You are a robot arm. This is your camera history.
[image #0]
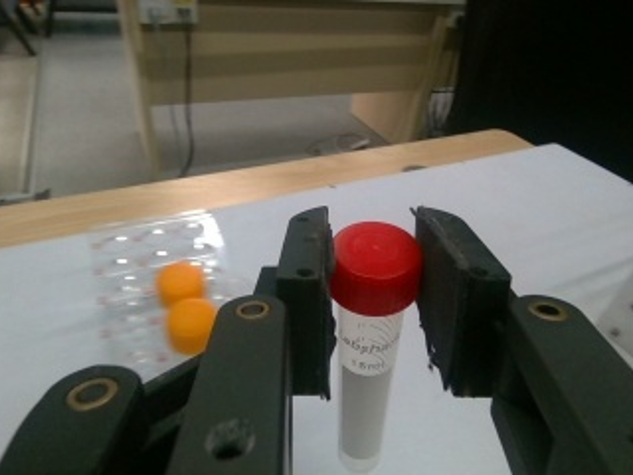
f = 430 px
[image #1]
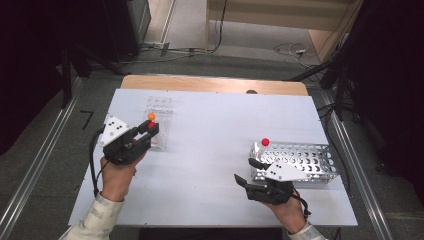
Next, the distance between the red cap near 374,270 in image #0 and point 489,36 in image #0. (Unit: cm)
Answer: Approximately 153.0 cm.
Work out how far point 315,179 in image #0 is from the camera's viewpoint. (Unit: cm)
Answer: Approximately 53.4 cm.
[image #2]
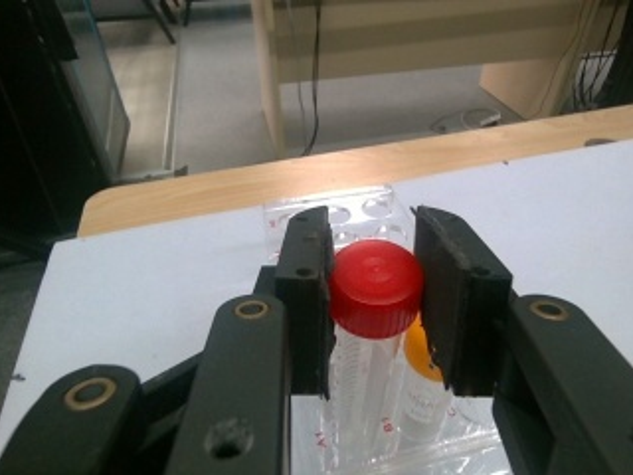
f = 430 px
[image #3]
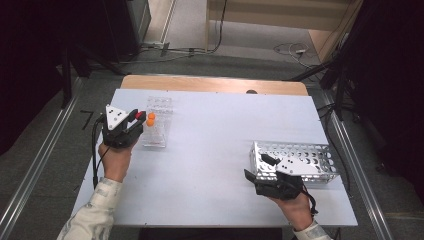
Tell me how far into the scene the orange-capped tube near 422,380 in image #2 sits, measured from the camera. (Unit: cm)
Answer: Approximately 10.6 cm.
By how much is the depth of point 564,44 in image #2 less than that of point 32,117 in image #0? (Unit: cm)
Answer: 53.5 cm.
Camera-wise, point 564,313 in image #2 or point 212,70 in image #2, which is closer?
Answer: Point 564,313 in image #2.
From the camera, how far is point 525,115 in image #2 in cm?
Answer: Approximately 187.2 cm.
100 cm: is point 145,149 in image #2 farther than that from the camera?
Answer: Yes.
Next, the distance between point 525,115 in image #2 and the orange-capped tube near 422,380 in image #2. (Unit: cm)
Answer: Approximately 206.4 cm.
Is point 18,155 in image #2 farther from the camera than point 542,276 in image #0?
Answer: Yes.
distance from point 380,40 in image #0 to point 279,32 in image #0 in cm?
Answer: Approximately 40.6 cm.
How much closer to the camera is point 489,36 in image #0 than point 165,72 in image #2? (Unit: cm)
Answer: 122.2 cm.
